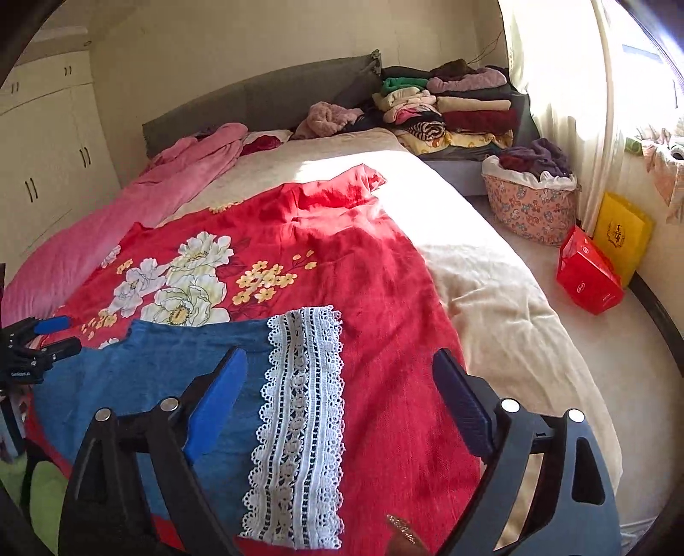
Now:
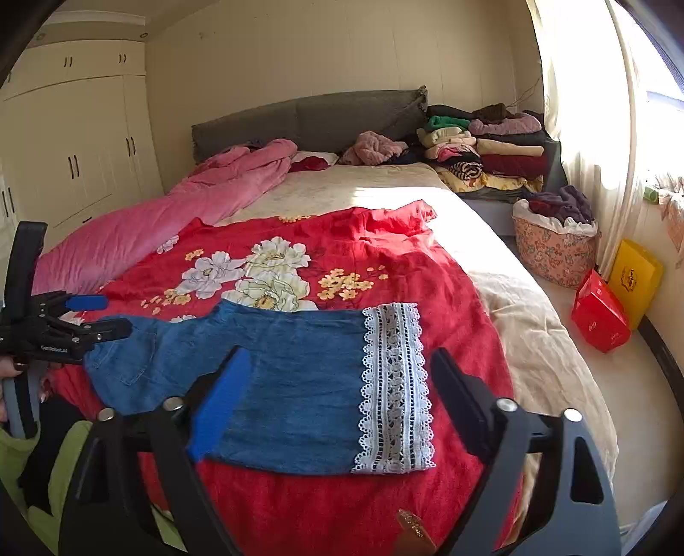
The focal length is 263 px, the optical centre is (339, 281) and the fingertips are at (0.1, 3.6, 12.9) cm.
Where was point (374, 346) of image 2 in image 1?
[279, 369]
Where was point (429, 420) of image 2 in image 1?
[333, 486]
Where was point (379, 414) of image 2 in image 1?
[270, 466]
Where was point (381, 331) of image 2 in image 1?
[288, 348]
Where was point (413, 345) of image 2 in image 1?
[325, 368]
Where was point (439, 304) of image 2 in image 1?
[373, 300]
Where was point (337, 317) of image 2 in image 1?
[240, 332]
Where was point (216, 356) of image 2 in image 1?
[126, 388]
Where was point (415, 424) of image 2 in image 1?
[311, 492]
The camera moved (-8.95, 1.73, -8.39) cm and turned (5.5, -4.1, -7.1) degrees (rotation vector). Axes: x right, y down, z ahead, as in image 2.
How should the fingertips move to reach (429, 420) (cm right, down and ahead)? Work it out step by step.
Match in image 1: (333, 486)
Lens distortion: too large to triangulate
Estimated depth: about 19.8 cm
Right of the camera: about 7.9 cm
Down from the camera: about 12.2 cm
Offset = (right, down, depth) - fingertips = (7.9, 12.2, 19.8) - (0.1, 3.6, 12.9) = (7.8, 8.6, 6.9) cm
Is that point where the fingertips would close? no
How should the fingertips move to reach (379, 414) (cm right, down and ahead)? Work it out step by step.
Match in image 1: (270, 466)
Lens distortion: too large to triangulate
Estimated depth: about 22.6 cm
Right of the camera: about 3.8 cm
Down from the camera: about 12.7 cm
Offset = (right, down, depth) - fingertips = (3.8, 12.7, 22.6) - (0.1, 3.6, 12.9) = (3.7, 9.1, 9.7) cm
Is that point where the fingertips would close? no
